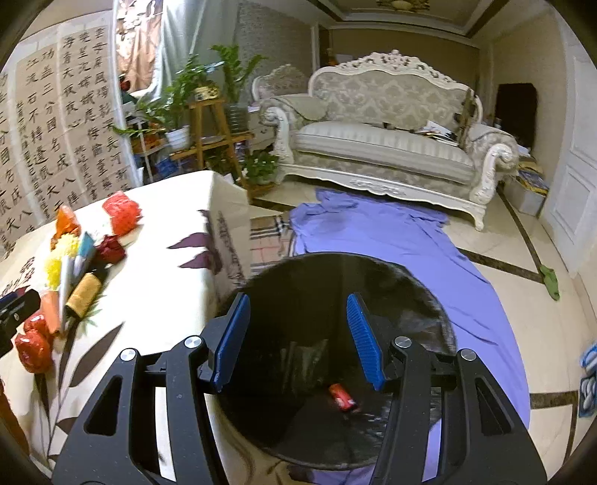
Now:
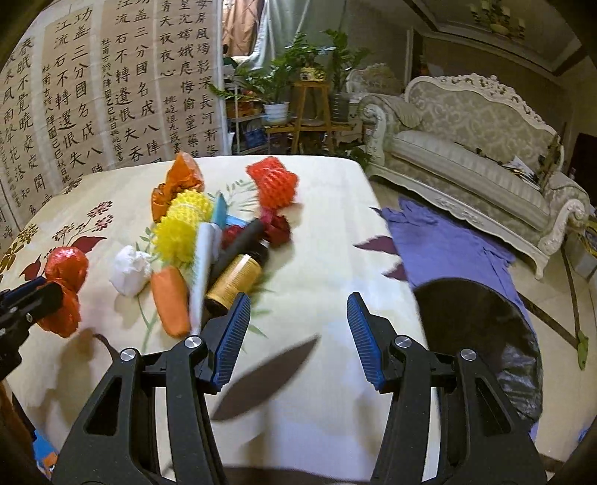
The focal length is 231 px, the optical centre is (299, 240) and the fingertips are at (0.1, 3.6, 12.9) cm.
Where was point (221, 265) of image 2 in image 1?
[75, 283]
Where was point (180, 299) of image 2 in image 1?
[55, 309]
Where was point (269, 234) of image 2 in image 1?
[105, 254]
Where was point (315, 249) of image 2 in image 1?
[139, 258]
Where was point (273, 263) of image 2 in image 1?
[110, 275]
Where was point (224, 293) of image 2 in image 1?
[73, 300]
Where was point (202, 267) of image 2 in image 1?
[63, 287]
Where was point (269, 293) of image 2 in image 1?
[104, 297]
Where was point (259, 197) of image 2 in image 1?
[111, 228]
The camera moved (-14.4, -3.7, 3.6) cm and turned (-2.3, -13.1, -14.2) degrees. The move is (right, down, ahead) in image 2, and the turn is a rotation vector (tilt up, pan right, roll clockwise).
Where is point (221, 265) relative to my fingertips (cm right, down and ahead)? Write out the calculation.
Match in image 1: (75, 283)
Lens distortion: too large to triangulate
Depth by eye ≈ 17.5 cm
Right of the camera ≈ -6.2 cm
Down from the camera ≈ 1.9 cm
Offset = (right, down, depth) − fingertips = (-6.2, 1.9, 17.5) − (0.1, 3.6, 12.9) = (-6.3, -1.7, 4.6) cm
If I closed now, would that point be between the fingertips? no
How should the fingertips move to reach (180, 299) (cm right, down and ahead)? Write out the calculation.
Match in image 1: (55, 309)
Lens distortion: significant, but it mostly cancels in the depth
With the camera's turn undone = (55, 309) rotated by (2.3, 13.1, 14.2) degrees = (141, 243)
Parallax in y = 243 − 299 = -56 px
Pixels from centre = 243 − 240 = 3 px
Depth = (focal length × move down − pixels from centre × move ahead) / parallax = (231 × (-3.7) − 3 × 3.6) / (-56) = (-854.7 − 10.8) / (-56) = -865.5 / (-56) = 15.5 cm
Right of the camera ≈ -9.0 cm
Down from the camera ≈ 4.4 cm
Offset = (right, down, depth) − fingertips = (-9.0, 4.4, 15.5) − (0.1, 3.6, 12.9) = (-9.1, 0.8, 2.6) cm
If I closed now, would that point be between the fingertips? no
